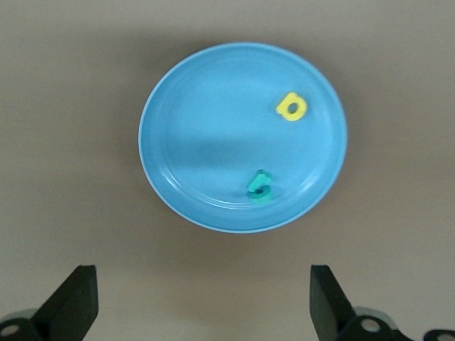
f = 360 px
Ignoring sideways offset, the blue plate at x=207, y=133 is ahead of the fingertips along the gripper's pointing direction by 20 centimeters.
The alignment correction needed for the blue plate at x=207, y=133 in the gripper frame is 1 centimeter to the left and 5 centimeters up.
